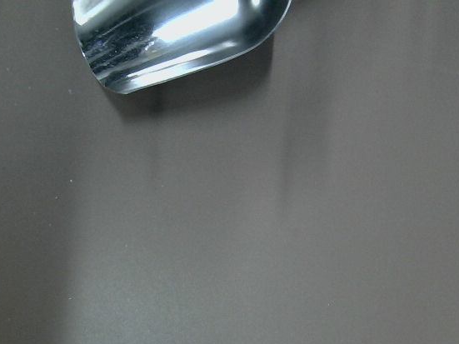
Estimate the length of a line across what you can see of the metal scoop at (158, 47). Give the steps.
Actual span ≈ 11.9 cm
Opposite edges: (81, 47), (255, 47)
Span in pixels = 255 - 81 = 174 px
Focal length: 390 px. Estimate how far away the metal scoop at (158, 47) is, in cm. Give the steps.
Distance from the camera = focal length · actual span / span in pixels = 390 · 11.9 / 174 = 26.7 cm
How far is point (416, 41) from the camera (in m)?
0.296
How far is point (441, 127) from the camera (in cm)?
30.4
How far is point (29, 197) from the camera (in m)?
0.277
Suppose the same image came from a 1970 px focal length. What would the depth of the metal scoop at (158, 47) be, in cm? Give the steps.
Distance from the camera = focal length · actual span / span in pixels = 1970 · 11.9 / 174 = 134.7 cm
